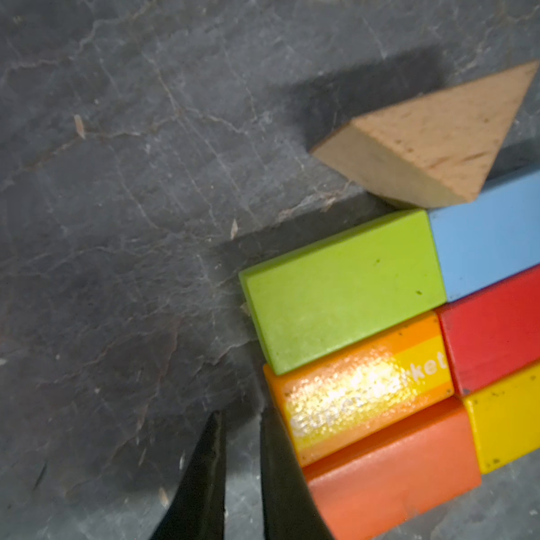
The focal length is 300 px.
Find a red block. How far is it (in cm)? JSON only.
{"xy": [521, 318], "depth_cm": 10.3}
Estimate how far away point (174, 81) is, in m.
0.092
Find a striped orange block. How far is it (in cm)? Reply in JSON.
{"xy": [361, 392], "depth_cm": 9.6}
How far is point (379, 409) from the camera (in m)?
0.097
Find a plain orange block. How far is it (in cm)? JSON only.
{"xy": [394, 473], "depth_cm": 9.9}
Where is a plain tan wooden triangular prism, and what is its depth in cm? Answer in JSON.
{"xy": [427, 149], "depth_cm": 7.9}
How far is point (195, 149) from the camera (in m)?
0.095
